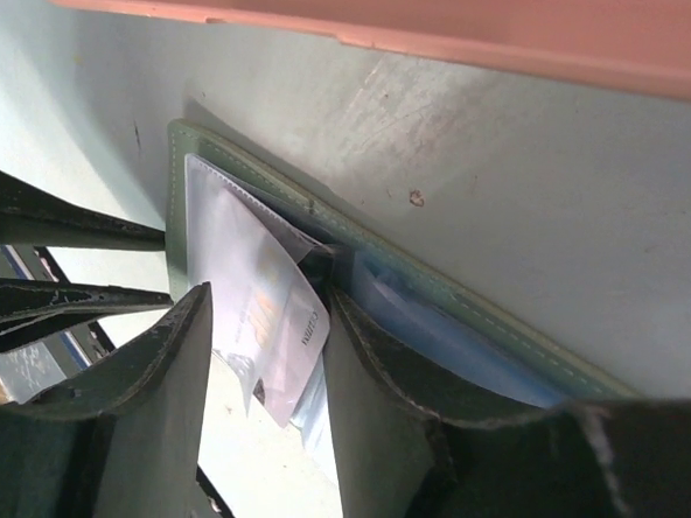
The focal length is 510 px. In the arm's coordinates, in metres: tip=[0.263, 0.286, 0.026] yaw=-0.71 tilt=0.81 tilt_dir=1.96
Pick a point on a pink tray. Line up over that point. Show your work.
Pink tray: pixel (643, 25)
Going straight down, the gripper lands at: (273, 290)
Gap right in the image ≈ 0.068 m
Gap up in the image ≈ 0.082 m
Image right, in the arm's axes = (cos(yaw), sin(yaw)) = (cos(-0.71), sin(-0.71)) = (0.758, -0.652)
Image up, in the arm's axes = (-sin(yaw), cos(yaw)) = (0.652, 0.758)
Move = gap right × image right + gap up × image up = 0.068 × (0.758, -0.652) + 0.082 × (0.652, 0.758) = (0.105, 0.018) m
New position = tip + move = (0.263, 0.286) + (0.105, 0.018) = (0.368, 0.304) m
Length of the move = √(0.105² + 0.018²) = 0.107 m
Lined up before moving (within 0.02 m)? 0.107 ≥ 0.02, so no
